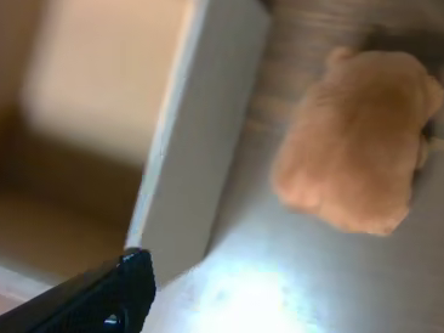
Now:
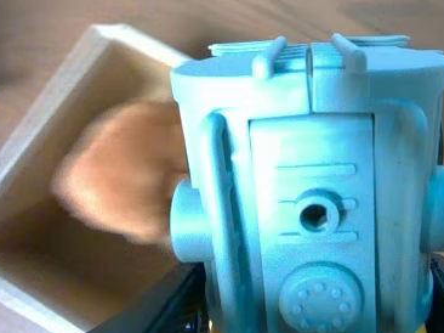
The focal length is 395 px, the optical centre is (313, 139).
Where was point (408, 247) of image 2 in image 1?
moved
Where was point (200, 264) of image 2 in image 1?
on the gripper
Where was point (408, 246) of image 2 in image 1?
moved
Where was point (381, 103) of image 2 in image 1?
moved
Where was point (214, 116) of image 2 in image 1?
moved
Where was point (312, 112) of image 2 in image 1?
moved
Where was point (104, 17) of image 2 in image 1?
out of view
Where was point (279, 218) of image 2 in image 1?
moved
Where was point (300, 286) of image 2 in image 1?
moved
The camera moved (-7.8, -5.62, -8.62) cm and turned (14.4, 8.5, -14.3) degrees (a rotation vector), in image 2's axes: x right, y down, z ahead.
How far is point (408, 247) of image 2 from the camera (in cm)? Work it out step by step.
Match in image 1: it moved, so can't triangulate
Estimated depth: about 6.8 cm
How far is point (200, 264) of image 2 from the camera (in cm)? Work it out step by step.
Match in image 1: it moves with the camera, so can't triangulate
Estimated depth: about 8.9 cm
